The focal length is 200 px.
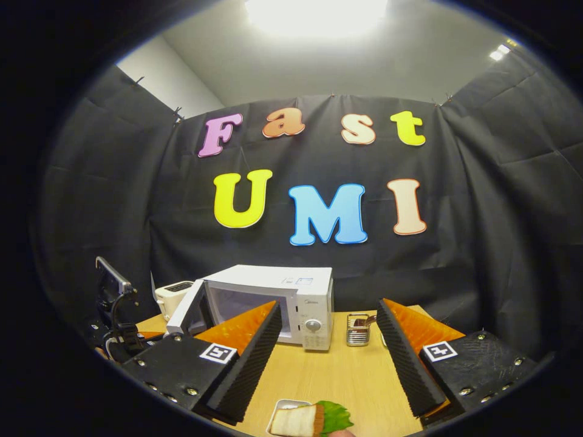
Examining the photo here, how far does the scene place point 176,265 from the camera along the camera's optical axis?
0.96m

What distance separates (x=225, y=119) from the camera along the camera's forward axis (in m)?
1.05

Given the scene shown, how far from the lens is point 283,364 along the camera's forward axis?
1.271 feet

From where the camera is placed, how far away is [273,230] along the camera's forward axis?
90.1 centimetres

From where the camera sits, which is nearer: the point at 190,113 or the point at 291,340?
the point at 291,340

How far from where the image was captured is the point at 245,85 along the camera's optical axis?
6.112 feet

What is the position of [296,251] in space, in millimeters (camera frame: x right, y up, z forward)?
(18, -170, 867)

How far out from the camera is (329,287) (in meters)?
0.55

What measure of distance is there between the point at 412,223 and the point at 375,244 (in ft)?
0.72

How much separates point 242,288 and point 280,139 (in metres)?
0.84

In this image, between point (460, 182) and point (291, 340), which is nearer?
point (291, 340)

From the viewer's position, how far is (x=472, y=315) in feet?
1.71

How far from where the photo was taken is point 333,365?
367mm

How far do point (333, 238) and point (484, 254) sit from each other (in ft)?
2.49

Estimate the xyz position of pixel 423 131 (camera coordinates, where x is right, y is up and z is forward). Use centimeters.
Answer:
(74.1, 60.1, 83.7)

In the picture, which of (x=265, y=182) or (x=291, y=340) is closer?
(x=291, y=340)

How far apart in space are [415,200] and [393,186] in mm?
136
